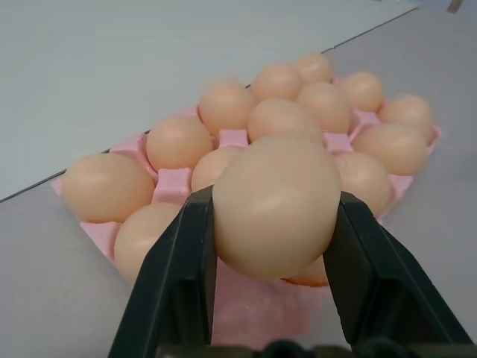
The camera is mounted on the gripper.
Input: Grasp planning: width of the egg located at (x=105, y=186) in mm? No need to be exact.
Output: approximately 41 millimetres
Input: What's the depth of the egg located at (x=105, y=186) in this frame in mm? No need to be exact.
Output: approximately 136 millimetres
